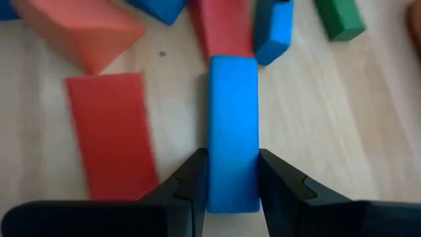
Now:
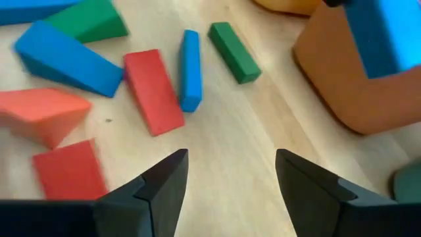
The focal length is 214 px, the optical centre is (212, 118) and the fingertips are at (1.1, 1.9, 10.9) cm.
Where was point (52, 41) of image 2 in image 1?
out of view
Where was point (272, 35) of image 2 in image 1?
out of view
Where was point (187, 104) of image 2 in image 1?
[264, 53]
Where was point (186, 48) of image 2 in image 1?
out of view
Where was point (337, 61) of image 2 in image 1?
out of view
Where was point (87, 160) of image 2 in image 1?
[130, 99]
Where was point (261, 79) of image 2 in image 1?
[358, 41]
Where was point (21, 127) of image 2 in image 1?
[57, 37]
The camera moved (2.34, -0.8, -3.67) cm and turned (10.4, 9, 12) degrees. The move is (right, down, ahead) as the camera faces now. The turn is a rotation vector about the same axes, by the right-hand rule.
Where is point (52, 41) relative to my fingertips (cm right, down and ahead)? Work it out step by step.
In image 1: out of view, so can't triangulate
Depth ≈ 14.6 cm
Right of the camera ≈ -11.0 cm
Down from the camera ≈ -5.4 cm
Offset = (right, down, depth) − fingertips = (-11.0, -5.4, 14.6) − (1.1, 1.9, 10.9) = (-12.1, -7.3, 3.7) cm
Between the fingers? no
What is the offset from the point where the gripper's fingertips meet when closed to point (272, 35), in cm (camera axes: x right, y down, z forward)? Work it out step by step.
In image 1: out of view, so can't triangulate
Depth ≈ 28.9 cm
Right of the camera = (x − centre x) × depth / focal length = (272 − 212) × 28.9 / 214 = 8.1 cm
Down from the camera = (y − centre y) × depth / focal length = (35 − 118) × 28.9 / 214 = -11.2 cm
Offset = (right, down, depth) − fingertips = (8.1, -11.2, 28.9) − (1.1, 1.9, 10.9) = (7.0, -13.1, 18.0) cm
Between the fingers? no
